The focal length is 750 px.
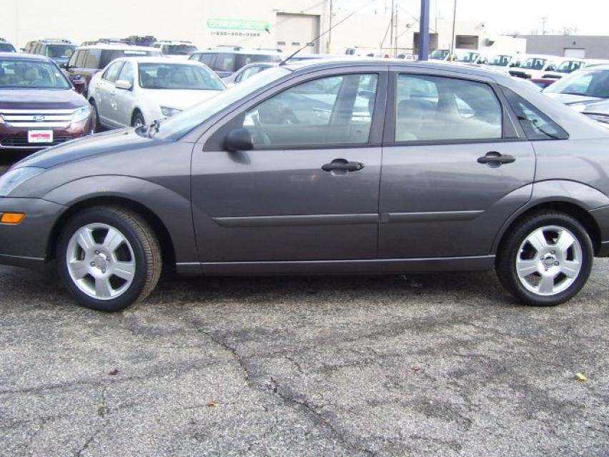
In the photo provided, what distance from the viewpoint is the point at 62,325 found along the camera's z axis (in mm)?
4662

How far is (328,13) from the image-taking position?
48.9 metres

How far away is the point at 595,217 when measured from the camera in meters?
5.10

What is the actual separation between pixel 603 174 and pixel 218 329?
9.20ft

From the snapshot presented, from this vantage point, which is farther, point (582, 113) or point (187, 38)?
point (187, 38)

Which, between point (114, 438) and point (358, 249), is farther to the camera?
point (358, 249)

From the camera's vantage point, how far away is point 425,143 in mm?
4943

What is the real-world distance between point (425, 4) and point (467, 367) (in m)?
10.0

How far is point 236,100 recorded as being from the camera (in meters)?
4.97

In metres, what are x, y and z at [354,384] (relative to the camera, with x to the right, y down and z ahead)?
(0.26, 0.81, 3.91)

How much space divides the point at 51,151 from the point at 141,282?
46.1 inches

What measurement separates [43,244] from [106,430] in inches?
70.6

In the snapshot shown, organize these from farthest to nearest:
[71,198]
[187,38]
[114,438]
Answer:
[187,38], [71,198], [114,438]

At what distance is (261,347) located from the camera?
4.36 meters

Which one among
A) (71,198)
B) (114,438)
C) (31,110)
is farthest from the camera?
(31,110)

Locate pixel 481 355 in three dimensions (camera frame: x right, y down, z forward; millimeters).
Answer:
(1033, 738, 4345)

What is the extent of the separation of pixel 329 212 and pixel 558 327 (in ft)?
5.49

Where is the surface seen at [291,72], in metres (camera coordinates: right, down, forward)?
(-0.09, -1.05, 5.01)

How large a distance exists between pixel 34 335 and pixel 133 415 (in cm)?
128

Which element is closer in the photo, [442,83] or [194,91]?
[442,83]

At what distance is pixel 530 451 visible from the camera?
3309 millimetres

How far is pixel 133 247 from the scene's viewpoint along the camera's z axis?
4769mm

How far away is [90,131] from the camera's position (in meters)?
10.6
